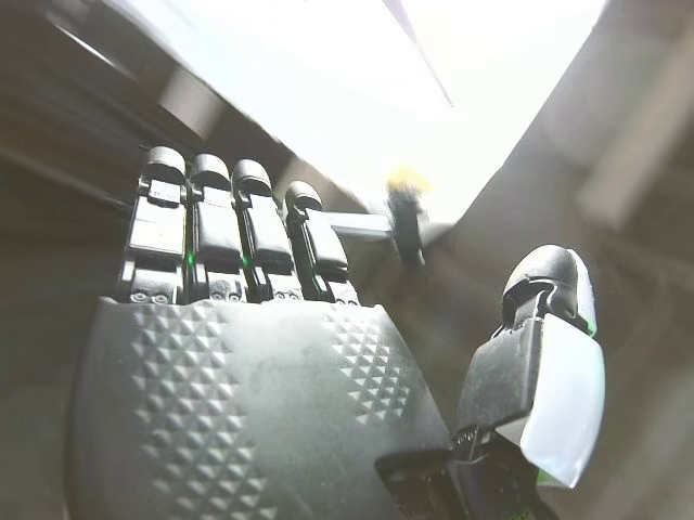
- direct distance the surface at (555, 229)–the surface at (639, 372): 0.88 meters.
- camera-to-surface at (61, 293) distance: 0.46 meters.
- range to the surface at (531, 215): 1.67 meters.
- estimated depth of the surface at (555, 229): 1.72 meters.
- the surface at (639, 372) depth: 1.82 meters.
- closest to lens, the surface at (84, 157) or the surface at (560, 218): The surface at (84, 157).
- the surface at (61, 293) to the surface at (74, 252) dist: 0.06 meters.
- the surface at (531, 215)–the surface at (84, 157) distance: 1.68 meters.
